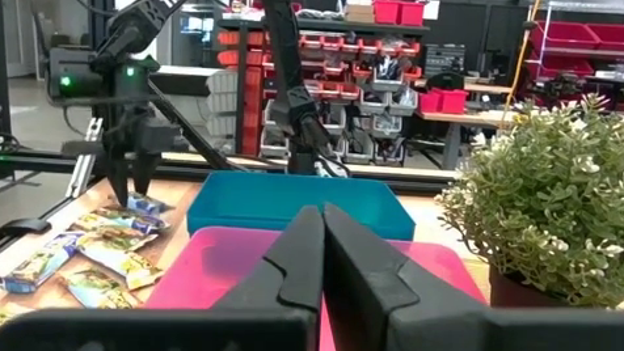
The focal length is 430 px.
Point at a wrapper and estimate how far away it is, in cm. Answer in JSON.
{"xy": [26, 278], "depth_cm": 42.1}
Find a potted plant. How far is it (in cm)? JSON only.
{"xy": [568, 203], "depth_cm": 29.3}
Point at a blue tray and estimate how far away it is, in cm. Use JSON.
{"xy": [244, 199], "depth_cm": 63.8}
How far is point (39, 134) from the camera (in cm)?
342.8
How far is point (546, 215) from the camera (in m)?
0.30
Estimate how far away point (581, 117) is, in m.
0.32
